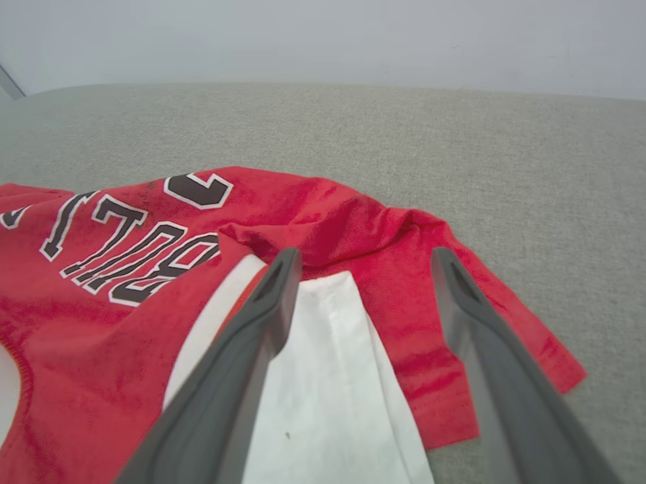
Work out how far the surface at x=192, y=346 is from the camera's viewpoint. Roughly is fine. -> 152 millimeters
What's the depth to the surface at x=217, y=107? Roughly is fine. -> 381 millimeters
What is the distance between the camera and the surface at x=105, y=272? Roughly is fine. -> 206 millimeters
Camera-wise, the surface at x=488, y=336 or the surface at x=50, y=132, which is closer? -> the surface at x=488, y=336
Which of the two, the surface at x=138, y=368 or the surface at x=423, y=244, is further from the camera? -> the surface at x=423, y=244
